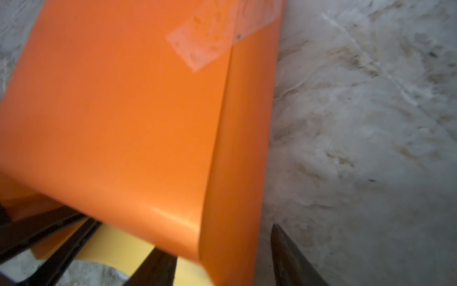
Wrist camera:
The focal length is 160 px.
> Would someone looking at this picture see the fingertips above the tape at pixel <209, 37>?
no
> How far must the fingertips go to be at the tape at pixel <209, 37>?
94 millimeters
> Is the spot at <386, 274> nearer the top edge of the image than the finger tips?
no
